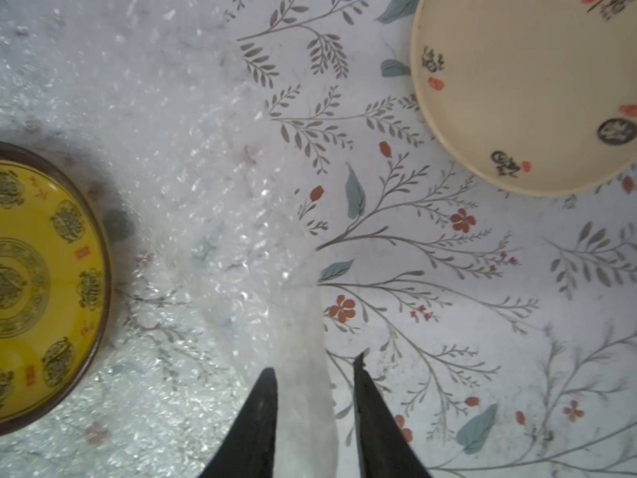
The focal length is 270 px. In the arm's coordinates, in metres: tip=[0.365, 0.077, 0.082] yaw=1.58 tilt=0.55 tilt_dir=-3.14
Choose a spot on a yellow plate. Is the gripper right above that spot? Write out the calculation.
Yellow plate: at (22, 254)
Spot straight below the gripper: (317, 331)
Gap right in the image: about -0.185 m
Gap up in the image: about 0.044 m
Image right, in the arm's axes = (cos(yaw), sin(yaw)) = (cos(1.58), sin(1.58)) = (-0.009, 1.000)
Image up, in the arm's axes = (-sin(yaw), cos(yaw)) = (-1.000, -0.009)
Move = gap right * image right + gap up * image up = -0.185 * (-0.009, 1.000) + 0.044 * (-1.000, -0.009) = (-0.042, -0.185) m
Target = tip + move = (0.365, 0.077) + (-0.042, -0.185) = (0.323, -0.108) m
Distance to move = sqrt((-0.042)^2 + (-0.185)^2) = 0.190 m
Lined up (within 0.02 m)? 0.190 >= 0.02, so no
